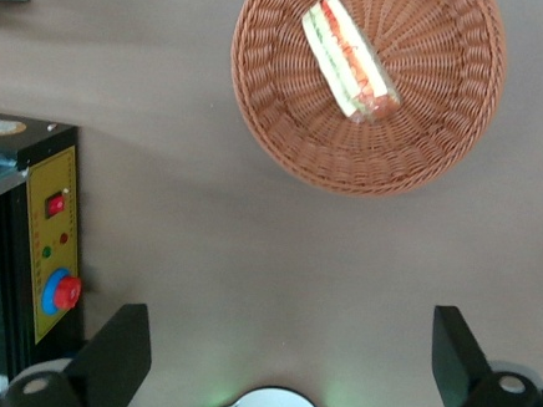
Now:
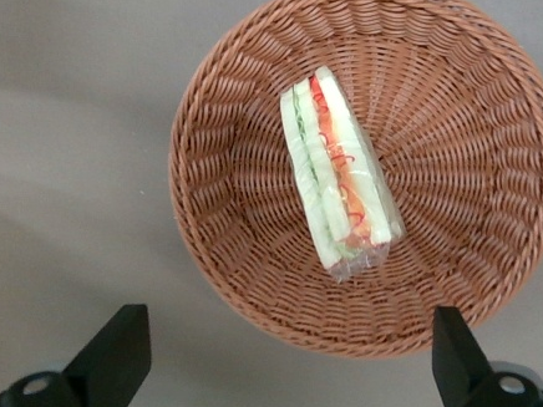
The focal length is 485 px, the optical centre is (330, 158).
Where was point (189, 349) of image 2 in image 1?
[261, 216]
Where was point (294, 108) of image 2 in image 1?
[312, 23]
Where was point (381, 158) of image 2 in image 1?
[378, 52]
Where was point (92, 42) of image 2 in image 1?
[162, 1]
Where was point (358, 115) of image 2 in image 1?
[357, 23]
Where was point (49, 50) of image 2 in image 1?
[132, 11]
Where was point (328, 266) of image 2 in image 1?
[349, 115]
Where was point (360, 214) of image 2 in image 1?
[365, 80]
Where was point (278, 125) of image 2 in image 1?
[302, 39]
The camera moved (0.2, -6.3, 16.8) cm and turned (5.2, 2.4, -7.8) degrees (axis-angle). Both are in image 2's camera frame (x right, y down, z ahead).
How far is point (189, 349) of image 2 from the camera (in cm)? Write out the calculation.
Same point in image 1: (261, 216)
Lens distortion: small
Corrected for the turn = (261, 216) rotated by (-5.2, -2.4, 7.8) degrees = (229, 250)
Shift in y = 250 - 349 = -99 px
Pixels from centre = 250 - 158 = 92 px
Depth = (focal length × move down - pixels from centre × move ahead) / shift = (485 × (-6.3) - 92 × 16.8) / (-99) = (-3055.5 - 1545.6) / (-99) = -4601.1 / (-99) = 46.5 cm
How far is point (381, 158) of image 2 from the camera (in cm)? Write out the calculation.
Same point in image 1: (378, 52)
Lens distortion: small
Corrected for the turn = (378, 52) rotated by (-5.2, -2.4, 7.8) degrees = (368, 103)
Shift in y = 103 - 158 = -55 px
Pixels from centre = 103 - 158 = -55 px
Depth = (focal length × move down - pixels from centre × move ahead) / shift = (485 × (-6.3) - (-55) × 16.8) / (-55) = (-3055.5 - (-924)) / (-55) = -2131.5 / (-55) = 38.8 cm
